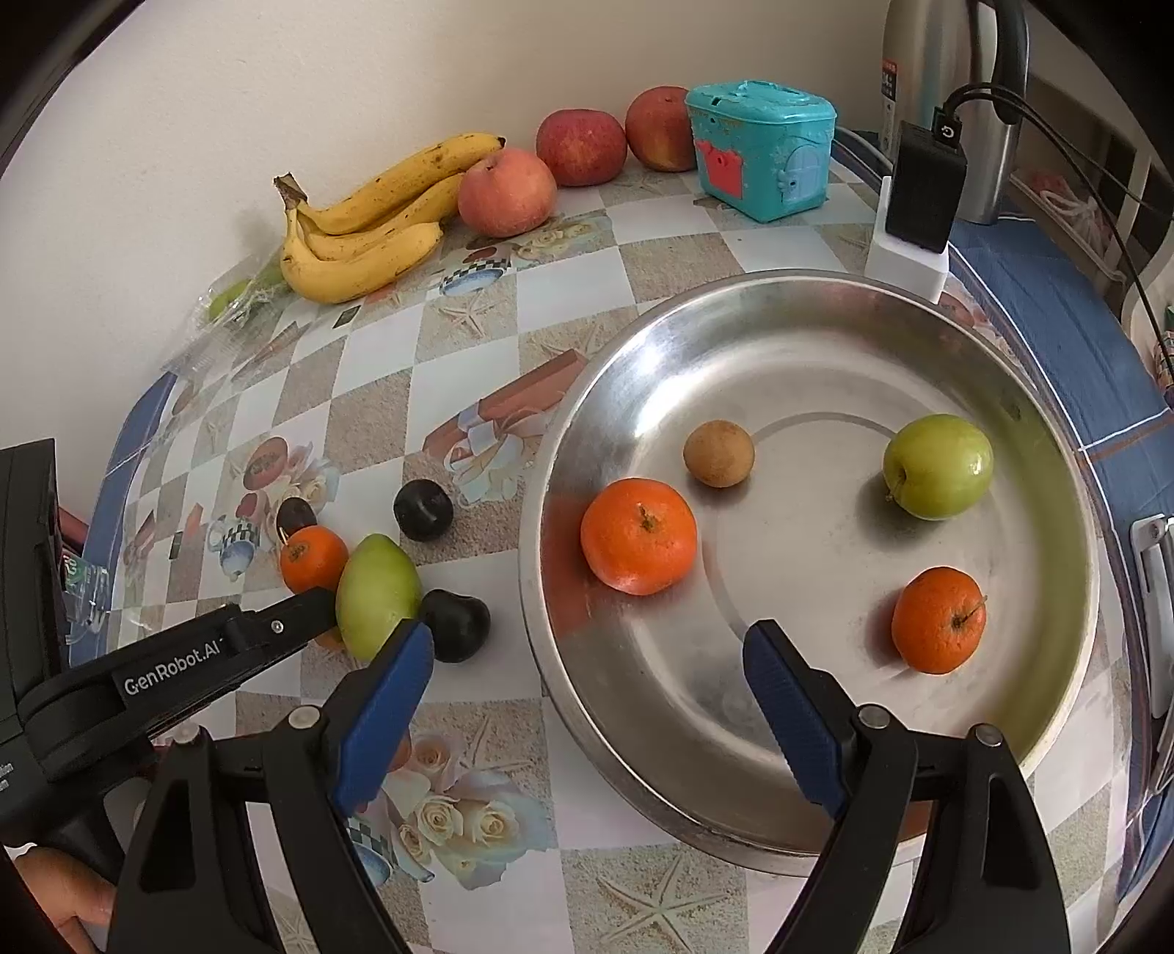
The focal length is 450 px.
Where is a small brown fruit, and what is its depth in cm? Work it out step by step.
Pixel: (719, 452)
Opposite edges: (688, 437), (750, 469)
Span in pixels = √((750 − 688)² + (469 − 437)²) = 70 px
Physical span ≈ 2.6 cm
Depth = focal length × physical span ÷ span in pixels = 450 × 2.6 ÷ 70 = 16.7 cm
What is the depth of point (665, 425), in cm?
18.6
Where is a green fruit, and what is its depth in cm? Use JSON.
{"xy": [939, 461], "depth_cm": 12.0}
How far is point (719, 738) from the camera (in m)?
0.135
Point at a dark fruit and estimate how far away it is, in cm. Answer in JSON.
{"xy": [458, 621], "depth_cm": 15.5}
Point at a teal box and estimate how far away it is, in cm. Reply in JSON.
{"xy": [760, 137], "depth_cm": 17.7}
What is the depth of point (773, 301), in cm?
17.4
